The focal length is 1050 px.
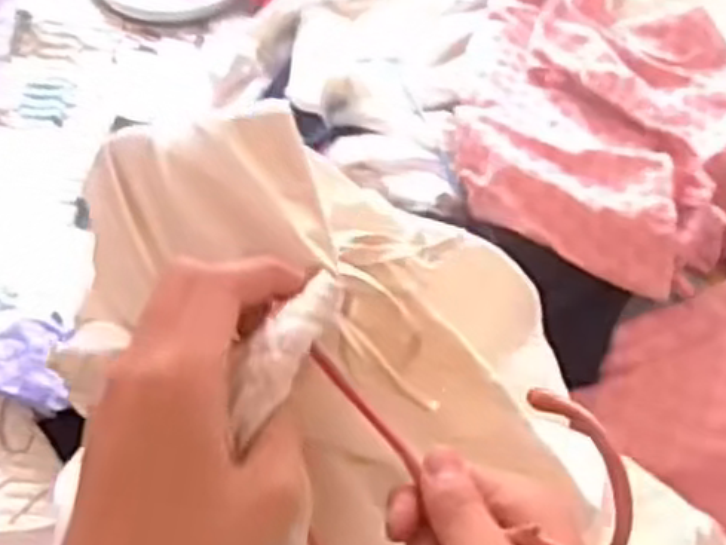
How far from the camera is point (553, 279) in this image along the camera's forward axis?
0.928 metres

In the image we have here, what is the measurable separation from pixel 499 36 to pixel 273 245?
0.770m

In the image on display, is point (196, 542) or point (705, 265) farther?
point (705, 265)

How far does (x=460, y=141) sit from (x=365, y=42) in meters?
0.241

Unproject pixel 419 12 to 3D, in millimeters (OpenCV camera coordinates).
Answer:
(65, -296, 1178)

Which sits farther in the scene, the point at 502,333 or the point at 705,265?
the point at 705,265

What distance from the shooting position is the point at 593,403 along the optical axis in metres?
0.881

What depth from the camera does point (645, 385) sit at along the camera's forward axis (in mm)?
891

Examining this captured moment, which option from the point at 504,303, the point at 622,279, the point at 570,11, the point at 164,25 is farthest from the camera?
the point at 164,25

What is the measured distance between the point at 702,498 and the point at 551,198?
0.930 feet

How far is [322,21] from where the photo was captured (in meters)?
1.225

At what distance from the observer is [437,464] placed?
0.393 m

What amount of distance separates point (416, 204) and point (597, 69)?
28.1 cm

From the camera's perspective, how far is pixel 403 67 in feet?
3.610

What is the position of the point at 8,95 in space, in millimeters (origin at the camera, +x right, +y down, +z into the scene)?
(-472, -236, 1409)

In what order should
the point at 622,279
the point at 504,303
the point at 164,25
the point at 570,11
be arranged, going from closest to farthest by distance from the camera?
the point at 504,303, the point at 622,279, the point at 570,11, the point at 164,25

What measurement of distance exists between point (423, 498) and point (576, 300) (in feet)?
1.866

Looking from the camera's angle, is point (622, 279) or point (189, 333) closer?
point (189, 333)

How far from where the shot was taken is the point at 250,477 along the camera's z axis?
1.123ft

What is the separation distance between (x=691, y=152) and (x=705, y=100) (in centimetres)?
10.2

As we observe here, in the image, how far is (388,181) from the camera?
96.5cm

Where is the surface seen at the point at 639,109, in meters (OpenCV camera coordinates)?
(0.288, -0.170, 1.071)

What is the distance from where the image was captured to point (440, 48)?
111.2 centimetres
